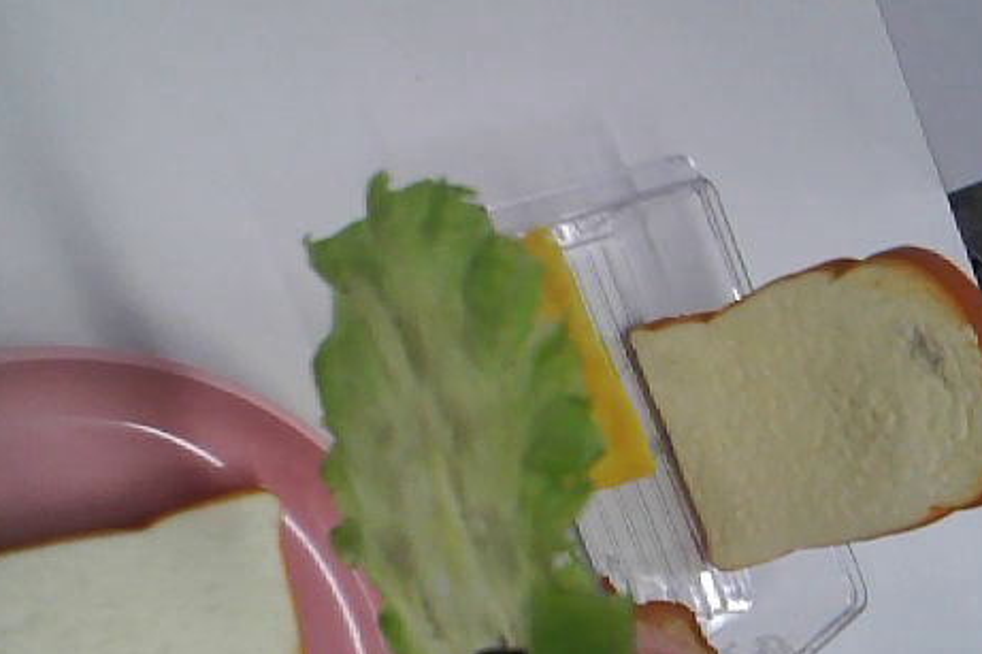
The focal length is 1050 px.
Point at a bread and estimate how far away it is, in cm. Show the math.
Location: (840, 407)
Opposite edges: (795, 276), (884, 533)
Size in the image = √((884 - 795)² + (533 - 276)²) = 272 px
Actual size ≈ 9.7 cm
Distance from the camera = focal length · actual size / size in the image = 1050 · 9.7 / 272 = 37.4 cm
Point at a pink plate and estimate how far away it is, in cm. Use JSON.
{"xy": [3, 450], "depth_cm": 26.8}
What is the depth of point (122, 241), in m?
0.309
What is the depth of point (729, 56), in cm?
51.5
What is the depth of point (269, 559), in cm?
28.8
